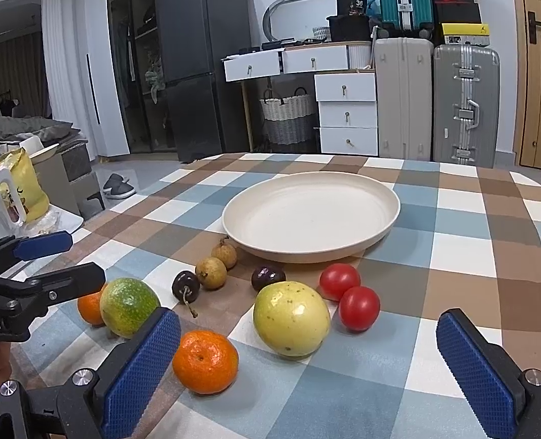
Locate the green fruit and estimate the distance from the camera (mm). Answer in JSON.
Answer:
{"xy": [128, 307], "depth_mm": 222}

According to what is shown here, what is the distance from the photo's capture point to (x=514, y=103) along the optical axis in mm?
1616

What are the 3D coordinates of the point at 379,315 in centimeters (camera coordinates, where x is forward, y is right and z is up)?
(24.2, 9.0, -8.1)

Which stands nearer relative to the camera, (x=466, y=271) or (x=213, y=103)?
(x=466, y=271)

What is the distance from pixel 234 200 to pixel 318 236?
0.13 meters

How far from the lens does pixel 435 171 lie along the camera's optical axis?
50.5 centimetres

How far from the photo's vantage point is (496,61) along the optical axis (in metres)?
1.18

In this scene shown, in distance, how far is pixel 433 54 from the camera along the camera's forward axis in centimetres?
138.7

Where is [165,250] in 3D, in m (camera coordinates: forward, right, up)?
(0.392, -0.139, -0.040)

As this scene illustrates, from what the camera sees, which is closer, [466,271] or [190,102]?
[466,271]

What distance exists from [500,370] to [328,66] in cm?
198.4

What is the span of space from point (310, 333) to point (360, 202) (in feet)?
0.87

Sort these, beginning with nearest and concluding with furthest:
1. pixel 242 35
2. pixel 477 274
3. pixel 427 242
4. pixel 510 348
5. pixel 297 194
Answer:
pixel 510 348 → pixel 477 274 → pixel 427 242 → pixel 297 194 → pixel 242 35

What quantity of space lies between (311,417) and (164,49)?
284.5 centimetres

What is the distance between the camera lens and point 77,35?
9.490ft

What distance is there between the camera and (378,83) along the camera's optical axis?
64.65 inches

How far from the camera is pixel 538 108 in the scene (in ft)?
5.07

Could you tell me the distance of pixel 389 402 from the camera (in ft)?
0.55
